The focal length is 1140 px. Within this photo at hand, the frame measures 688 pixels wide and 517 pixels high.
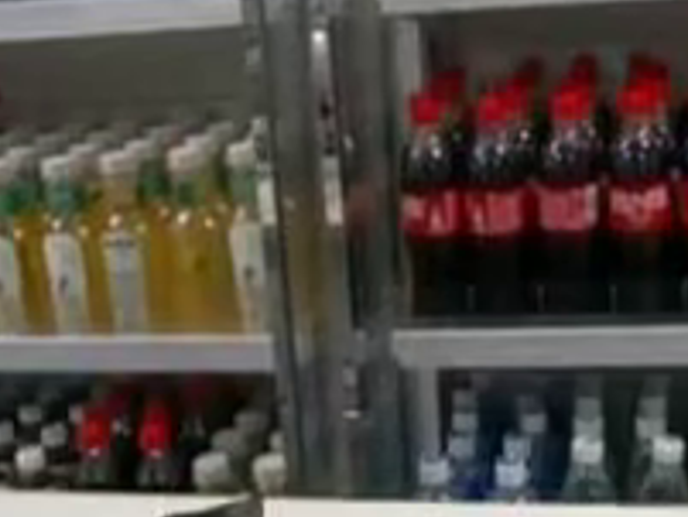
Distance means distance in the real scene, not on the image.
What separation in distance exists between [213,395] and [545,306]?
1.499 ft

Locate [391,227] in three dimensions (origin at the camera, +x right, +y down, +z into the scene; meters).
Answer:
(0.053, -0.032, 1.192)

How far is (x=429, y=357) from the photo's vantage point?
1159mm

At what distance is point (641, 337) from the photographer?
1.095 meters

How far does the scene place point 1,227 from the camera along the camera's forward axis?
1.294 metres

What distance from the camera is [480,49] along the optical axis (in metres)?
1.402

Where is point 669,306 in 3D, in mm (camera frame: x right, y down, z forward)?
(330, 48, 1119)

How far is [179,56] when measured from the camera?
5.019 ft

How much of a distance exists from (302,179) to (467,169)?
0.186m

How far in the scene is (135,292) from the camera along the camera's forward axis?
125.8 cm

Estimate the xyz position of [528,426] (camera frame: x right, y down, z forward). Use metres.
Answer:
(0.213, 0.191, 1.282)

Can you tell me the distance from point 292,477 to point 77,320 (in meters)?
0.320

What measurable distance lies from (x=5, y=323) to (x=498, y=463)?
569 mm

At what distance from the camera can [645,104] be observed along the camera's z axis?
3.599 feet

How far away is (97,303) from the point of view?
1.283 metres

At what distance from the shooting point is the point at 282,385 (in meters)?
1.108

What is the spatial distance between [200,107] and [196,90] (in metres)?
0.036
